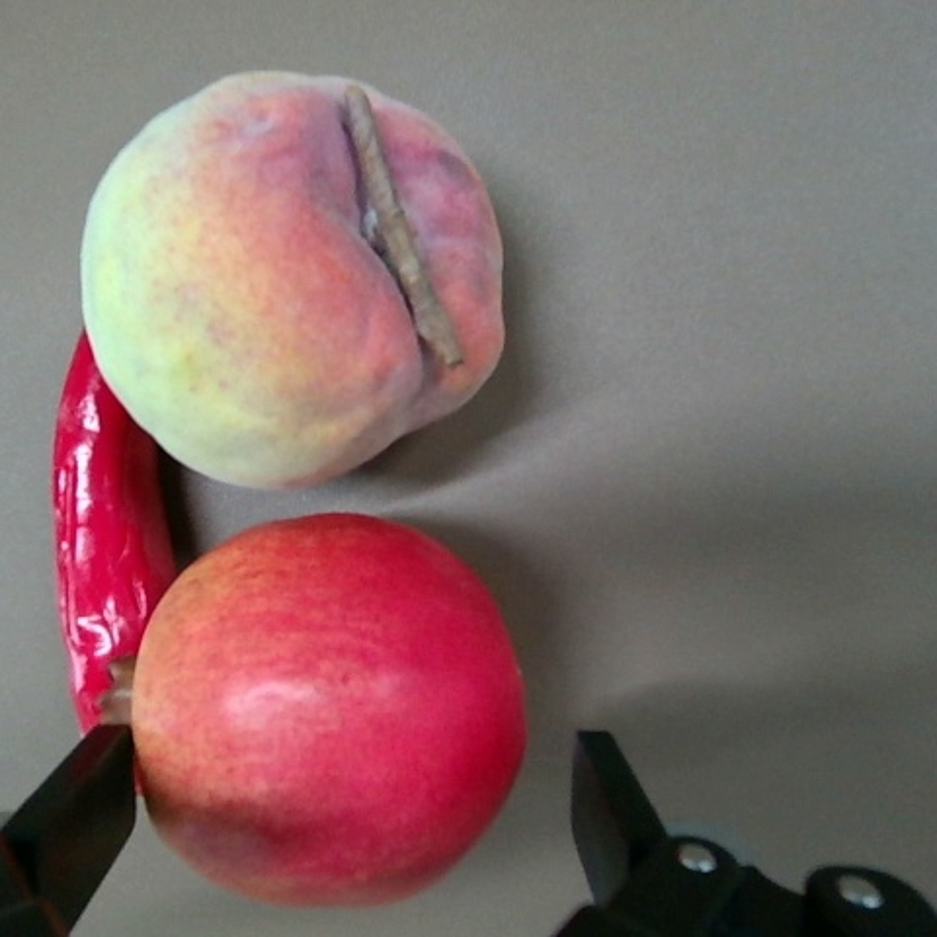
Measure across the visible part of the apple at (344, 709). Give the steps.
Actual span ≈ 7.0 cm
Opposite edges: (131, 709), (524, 709)
Apparent span = 524 - 131 = 393 px
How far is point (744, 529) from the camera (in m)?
0.173
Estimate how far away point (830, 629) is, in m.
0.171
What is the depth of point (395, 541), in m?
0.139
